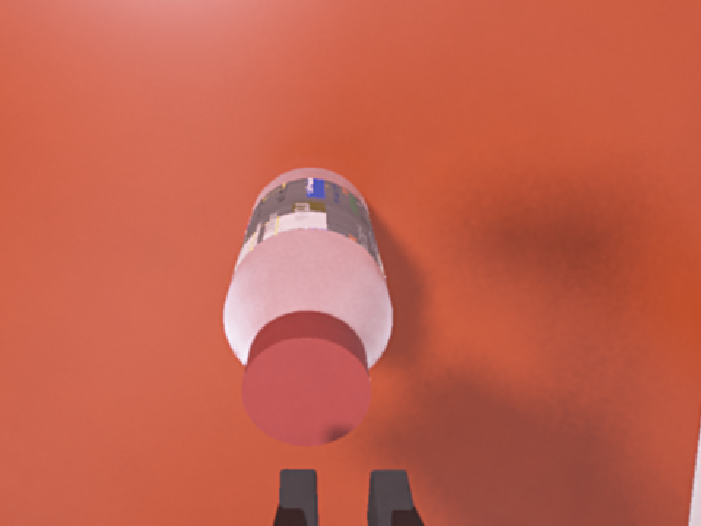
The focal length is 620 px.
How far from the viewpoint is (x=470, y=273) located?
25.9 centimetres

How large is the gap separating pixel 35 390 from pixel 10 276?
5.7 centimetres

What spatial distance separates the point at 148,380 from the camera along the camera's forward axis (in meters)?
0.272

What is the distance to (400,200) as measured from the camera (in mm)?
245

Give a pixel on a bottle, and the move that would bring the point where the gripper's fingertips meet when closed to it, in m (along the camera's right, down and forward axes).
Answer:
[308,309], offset (-0.009, -0.033, 0.032)

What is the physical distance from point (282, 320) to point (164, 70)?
0.406 ft

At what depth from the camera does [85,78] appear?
0.219 metres

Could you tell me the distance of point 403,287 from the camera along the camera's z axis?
260 mm

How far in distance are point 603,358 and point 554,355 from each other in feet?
0.072

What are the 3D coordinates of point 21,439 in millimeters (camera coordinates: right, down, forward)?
(-156, 83, 281)

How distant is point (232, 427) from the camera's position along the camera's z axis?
0.931 feet

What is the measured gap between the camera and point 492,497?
30.7cm

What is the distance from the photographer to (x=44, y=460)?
28.7 centimetres

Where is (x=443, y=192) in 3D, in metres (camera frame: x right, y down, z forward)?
(0.036, -0.028, 0.244)
